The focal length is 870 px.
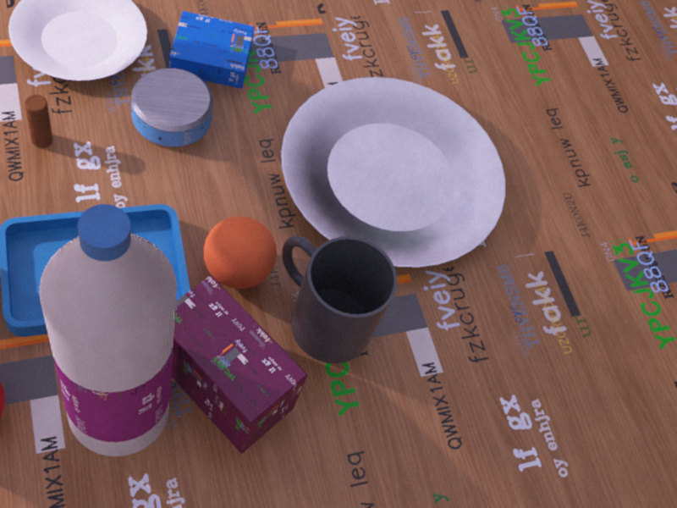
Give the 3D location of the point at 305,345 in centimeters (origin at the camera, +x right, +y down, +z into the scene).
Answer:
(-3.1, 8.7, 82.2)

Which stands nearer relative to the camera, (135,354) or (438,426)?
(135,354)

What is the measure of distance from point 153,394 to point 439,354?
1.019ft

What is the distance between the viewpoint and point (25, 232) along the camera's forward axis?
2.745ft

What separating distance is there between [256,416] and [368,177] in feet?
1.109

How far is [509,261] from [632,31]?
427mm

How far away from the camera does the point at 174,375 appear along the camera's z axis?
2.570ft

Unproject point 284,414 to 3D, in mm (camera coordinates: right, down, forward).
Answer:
(-49, 146, 788)

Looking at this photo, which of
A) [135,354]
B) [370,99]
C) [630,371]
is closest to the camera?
[135,354]

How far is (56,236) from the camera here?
0.841 m

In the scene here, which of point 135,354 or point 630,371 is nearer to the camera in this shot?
point 135,354

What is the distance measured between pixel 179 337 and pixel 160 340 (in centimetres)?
13.8

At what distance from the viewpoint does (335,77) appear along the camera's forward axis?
3.323ft

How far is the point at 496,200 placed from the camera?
94.3 cm

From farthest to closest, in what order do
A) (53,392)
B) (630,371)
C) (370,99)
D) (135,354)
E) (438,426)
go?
(370,99) > (630,371) > (438,426) > (53,392) > (135,354)

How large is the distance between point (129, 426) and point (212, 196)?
0.290 m

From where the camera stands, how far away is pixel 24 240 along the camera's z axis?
832mm

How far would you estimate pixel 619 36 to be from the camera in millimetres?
1141

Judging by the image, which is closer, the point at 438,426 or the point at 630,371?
the point at 438,426

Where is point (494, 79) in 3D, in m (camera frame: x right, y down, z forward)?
(0.190, -0.213, 1.060)

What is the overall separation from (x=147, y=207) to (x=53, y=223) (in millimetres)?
90

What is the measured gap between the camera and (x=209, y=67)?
3.126ft

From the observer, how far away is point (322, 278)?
33.11 inches
